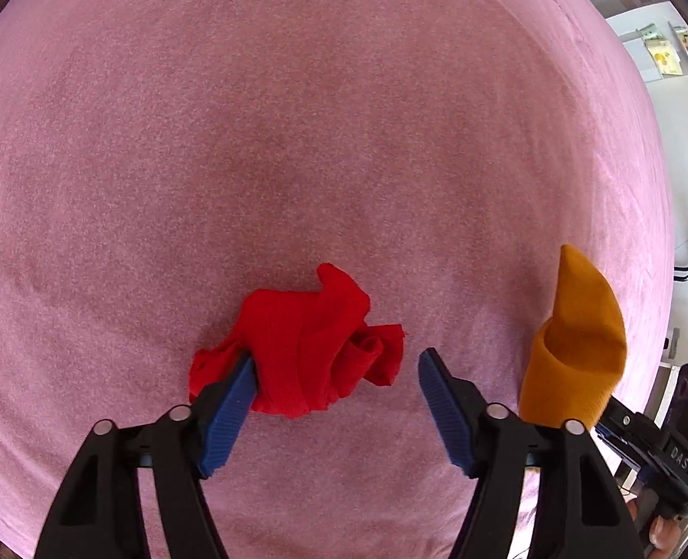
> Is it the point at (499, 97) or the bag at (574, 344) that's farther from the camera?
point at (499, 97)
